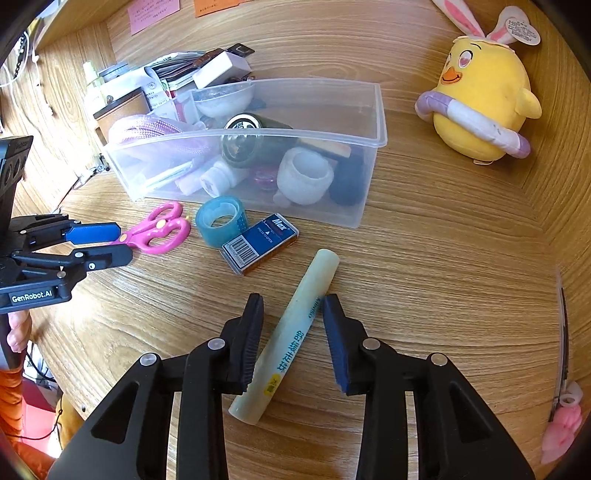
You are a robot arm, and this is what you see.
### I want to know how far the point at [369, 426] is from the camera. A rough figure will do.
0.04 m.

### need distance the point at [369, 426] to the point at [377, 294]
A rough figure will do.
0.09 m.

### Find the depth of the point at [444, 114]. A rough figure will do.
0.17 m.

### How far is the point at [264, 380] from where the picture was taken? A rough figure will do.
0.10 m.

### Can you tell how far the point at [231, 154] is from the camera? A rough figure will do.
0.14 m.

